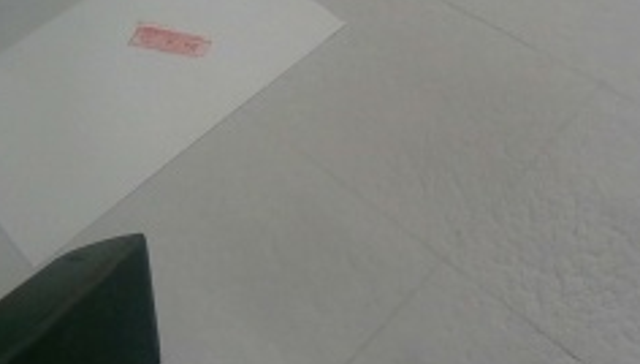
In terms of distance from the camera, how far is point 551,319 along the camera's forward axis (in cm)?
16.6

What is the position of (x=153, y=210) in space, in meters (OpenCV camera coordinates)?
(-0.057, 0.010, 0.213)

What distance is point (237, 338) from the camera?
0.182 metres

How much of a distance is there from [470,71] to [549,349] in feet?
0.358

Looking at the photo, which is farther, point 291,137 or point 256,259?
point 291,137

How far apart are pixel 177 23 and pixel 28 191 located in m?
0.092

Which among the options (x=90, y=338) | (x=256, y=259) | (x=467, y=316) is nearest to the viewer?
(x=90, y=338)

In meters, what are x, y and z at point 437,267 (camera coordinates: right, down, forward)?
(0.037, 0.027, 0.182)

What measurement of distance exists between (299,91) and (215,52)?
0.043m

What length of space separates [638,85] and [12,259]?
0.753 ft

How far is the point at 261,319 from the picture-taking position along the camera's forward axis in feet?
0.603

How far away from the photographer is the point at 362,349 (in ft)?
0.567

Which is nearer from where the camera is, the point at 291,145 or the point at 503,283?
the point at 503,283

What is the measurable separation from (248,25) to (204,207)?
0.287ft

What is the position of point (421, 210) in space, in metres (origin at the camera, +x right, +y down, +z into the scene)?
(0.034, 0.010, 0.194)

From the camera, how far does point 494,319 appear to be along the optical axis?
0.556 feet

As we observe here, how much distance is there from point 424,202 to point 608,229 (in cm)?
6.0

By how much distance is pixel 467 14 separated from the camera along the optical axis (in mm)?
238

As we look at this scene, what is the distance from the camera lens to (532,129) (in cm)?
20.4

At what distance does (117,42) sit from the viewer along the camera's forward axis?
26.3 cm

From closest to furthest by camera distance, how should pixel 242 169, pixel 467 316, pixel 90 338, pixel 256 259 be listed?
1. pixel 90 338
2. pixel 467 316
3. pixel 256 259
4. pixel 242 169

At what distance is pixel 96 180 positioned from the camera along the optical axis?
0.225 m
